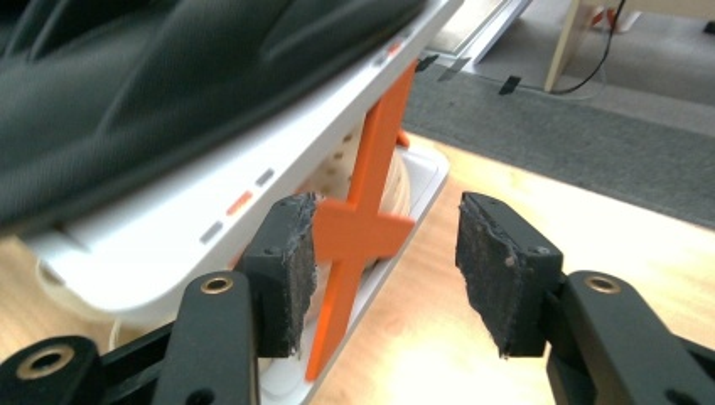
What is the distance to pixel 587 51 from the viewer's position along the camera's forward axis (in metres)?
1.557

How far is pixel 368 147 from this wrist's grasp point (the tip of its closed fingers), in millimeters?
79

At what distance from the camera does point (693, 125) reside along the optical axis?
121.8 centimetres

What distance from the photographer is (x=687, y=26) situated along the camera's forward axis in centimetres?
162.0

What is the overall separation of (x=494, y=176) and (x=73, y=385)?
34.5 cm

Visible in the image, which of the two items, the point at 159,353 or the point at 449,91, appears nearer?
the point at 159,353

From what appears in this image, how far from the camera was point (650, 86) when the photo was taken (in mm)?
1371

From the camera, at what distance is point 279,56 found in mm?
155

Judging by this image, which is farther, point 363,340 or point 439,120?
point 439,120

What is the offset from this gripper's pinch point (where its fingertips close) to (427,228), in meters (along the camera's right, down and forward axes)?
(0.052, 0.016, 0.204)

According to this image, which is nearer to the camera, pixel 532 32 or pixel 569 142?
pixel 569 142

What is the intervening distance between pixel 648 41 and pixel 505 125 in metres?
0.866

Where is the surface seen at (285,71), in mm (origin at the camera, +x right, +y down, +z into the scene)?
(-31, -56, 159)

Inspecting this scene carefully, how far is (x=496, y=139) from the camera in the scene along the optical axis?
50.84 inches

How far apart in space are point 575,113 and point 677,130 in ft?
1.003

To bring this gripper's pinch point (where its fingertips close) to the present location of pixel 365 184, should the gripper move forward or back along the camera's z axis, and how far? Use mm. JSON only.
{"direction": "forward", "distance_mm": 81}

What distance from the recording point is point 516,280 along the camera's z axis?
73mm

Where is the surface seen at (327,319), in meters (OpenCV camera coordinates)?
(-0.017, 0.070, 0.218)

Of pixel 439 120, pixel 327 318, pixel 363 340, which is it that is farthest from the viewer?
pixel 439 120

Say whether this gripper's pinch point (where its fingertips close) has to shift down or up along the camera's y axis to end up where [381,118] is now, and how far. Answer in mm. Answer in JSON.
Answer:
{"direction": "up", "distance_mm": 48}

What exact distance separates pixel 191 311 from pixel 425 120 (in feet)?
4.635

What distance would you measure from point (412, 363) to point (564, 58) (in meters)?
1.492

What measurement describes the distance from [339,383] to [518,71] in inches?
62.99

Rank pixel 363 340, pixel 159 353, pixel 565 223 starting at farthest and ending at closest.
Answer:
1. pixel 565 223
2. pixel 363 340
3. pixel 159 353

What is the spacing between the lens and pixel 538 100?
139.2 cm

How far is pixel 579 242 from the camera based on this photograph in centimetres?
28.9

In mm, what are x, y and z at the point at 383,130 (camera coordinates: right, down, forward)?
(14, -36, 188)
